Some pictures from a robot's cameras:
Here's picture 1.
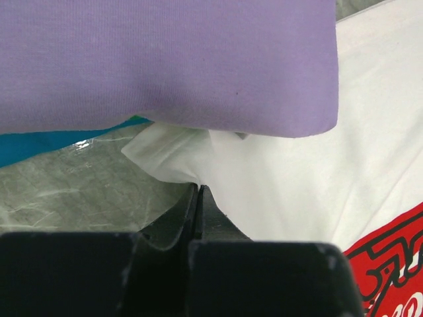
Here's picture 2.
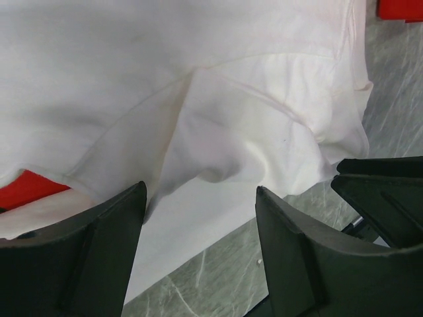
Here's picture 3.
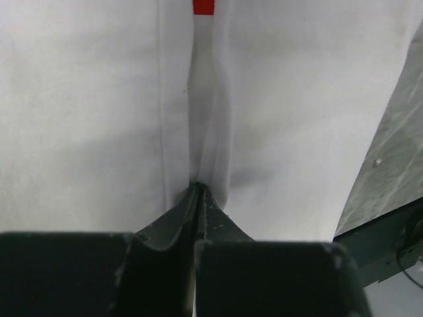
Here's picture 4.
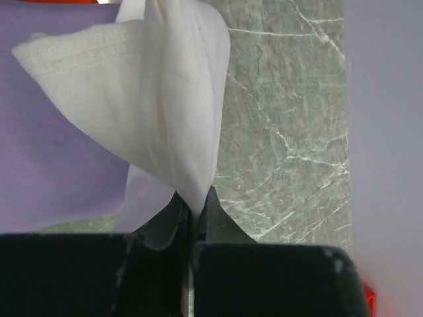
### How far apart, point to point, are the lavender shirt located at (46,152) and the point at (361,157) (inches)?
approx 22.6 inches

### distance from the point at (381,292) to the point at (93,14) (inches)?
Just about 36.5 inches.

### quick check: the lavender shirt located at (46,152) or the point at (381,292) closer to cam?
The lavender shirt located at (46,152) is closer to the camera.

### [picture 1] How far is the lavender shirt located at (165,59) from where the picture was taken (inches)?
That's 3.4 inches.

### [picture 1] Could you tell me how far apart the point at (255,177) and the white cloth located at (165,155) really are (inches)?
~2.7 inches

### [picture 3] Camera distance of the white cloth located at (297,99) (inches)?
Somewhere near 5.7 inches.

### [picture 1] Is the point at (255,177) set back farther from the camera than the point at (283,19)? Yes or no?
Yes.

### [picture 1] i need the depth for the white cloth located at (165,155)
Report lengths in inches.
6.6 inches, roughly.

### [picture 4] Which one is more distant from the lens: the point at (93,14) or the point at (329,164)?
The farther one is the point at (329,164).

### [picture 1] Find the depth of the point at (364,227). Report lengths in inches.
About 10.7 inches.

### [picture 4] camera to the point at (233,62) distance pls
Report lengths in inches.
Approximately 15.2 inches.

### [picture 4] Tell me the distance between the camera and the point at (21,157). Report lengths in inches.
9.4 inches.

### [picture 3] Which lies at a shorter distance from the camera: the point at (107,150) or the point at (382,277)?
That's the point at (107,150).

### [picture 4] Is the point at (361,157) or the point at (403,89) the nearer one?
the point at (403,89)

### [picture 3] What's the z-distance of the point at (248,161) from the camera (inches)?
6.0 inches or so.

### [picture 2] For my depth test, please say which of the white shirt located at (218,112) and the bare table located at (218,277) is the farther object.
The bare table, by depth.

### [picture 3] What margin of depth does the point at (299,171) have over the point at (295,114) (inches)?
0.9 inches more distance.

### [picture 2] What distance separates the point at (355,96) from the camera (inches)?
The camera is 10.8 inches from the point at (355,96).

